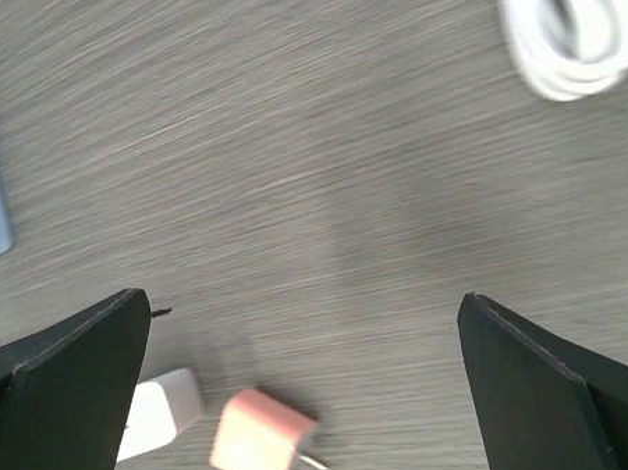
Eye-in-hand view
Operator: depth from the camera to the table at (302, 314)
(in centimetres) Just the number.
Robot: 28.4
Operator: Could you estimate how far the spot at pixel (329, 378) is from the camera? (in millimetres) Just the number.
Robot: 278
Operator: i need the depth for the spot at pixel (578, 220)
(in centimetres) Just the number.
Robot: 22.5
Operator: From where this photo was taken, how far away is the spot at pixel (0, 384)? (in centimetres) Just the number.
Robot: 8.1
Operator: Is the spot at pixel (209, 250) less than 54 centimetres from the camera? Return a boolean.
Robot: True
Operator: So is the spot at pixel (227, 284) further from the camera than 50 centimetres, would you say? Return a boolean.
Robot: False
